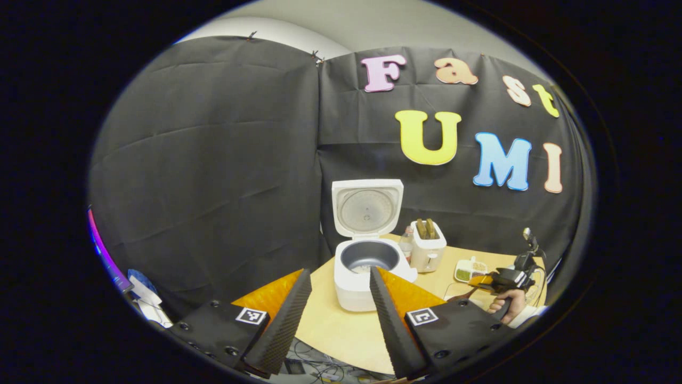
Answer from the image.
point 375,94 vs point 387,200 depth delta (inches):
11.6
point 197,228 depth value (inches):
21.9
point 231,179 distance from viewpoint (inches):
27.8
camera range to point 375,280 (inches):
4.5
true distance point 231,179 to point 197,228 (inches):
12.6
